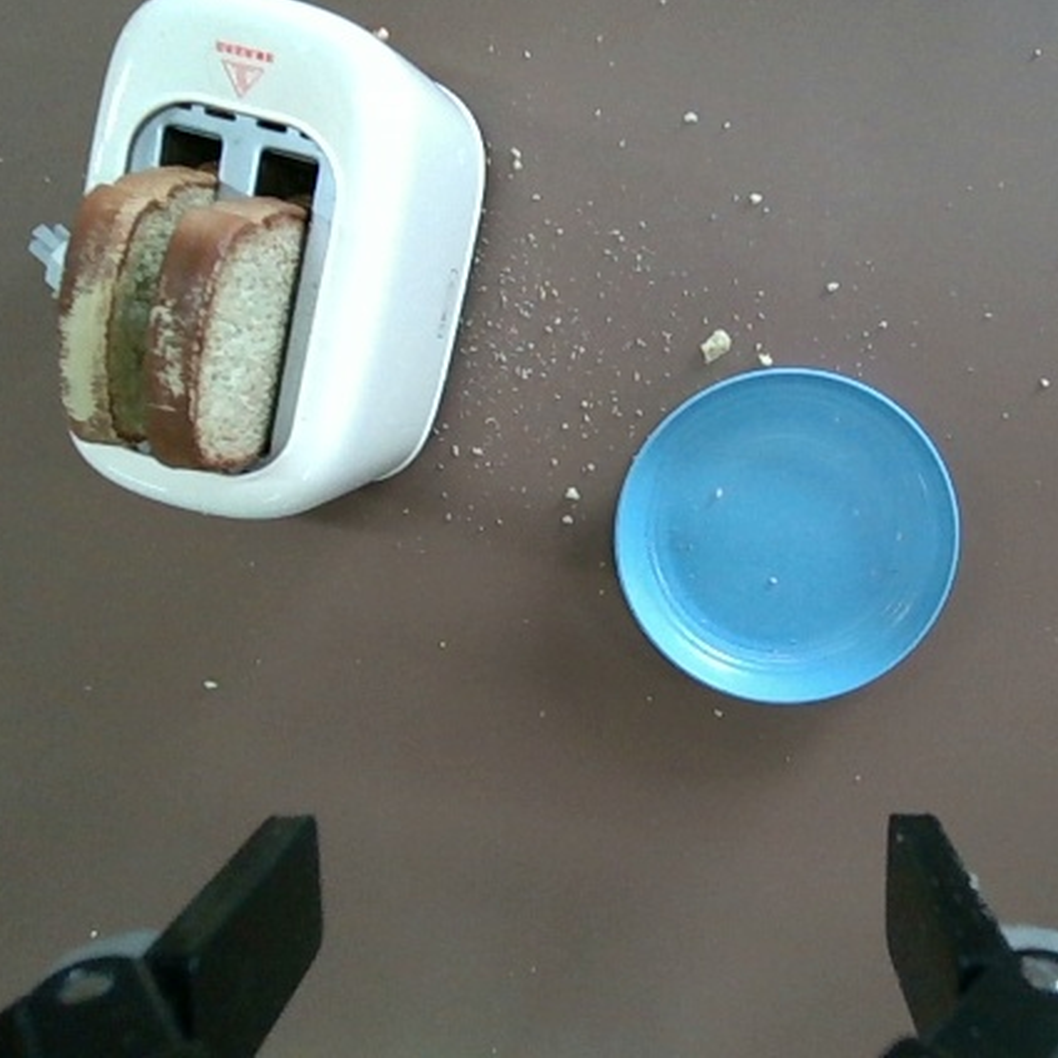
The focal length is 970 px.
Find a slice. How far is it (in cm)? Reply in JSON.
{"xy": [225, 292], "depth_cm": 34.5}
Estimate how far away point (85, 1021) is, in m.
0.097
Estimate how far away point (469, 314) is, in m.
0.560
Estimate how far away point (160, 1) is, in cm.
38.6
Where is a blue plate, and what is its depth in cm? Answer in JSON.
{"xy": [790, 509], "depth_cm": 56.8}
